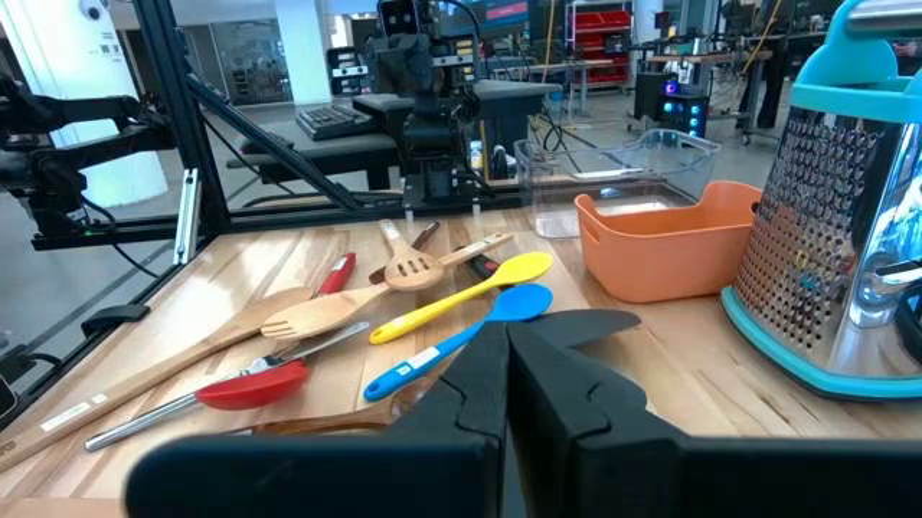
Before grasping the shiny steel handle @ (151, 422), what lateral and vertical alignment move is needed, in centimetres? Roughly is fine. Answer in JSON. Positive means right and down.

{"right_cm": -25, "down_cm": 18}

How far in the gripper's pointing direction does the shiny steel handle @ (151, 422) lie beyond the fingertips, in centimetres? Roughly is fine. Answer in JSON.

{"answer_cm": 19}

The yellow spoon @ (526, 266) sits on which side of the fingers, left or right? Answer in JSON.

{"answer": "right"}

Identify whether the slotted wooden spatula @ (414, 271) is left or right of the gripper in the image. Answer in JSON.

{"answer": "left"}

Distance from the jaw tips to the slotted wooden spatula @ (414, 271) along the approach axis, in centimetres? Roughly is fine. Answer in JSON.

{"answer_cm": 36}

